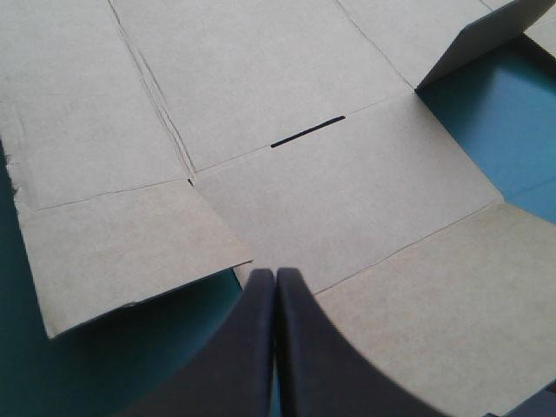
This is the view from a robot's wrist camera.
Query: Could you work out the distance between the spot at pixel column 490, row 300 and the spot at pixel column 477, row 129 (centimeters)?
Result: 12.5
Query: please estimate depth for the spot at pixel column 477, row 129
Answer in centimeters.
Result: 31.2
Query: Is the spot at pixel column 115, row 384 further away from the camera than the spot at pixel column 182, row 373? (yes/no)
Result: Yes
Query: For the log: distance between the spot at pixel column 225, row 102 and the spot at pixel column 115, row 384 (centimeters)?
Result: 19.5
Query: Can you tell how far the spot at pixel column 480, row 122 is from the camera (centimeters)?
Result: 31.5
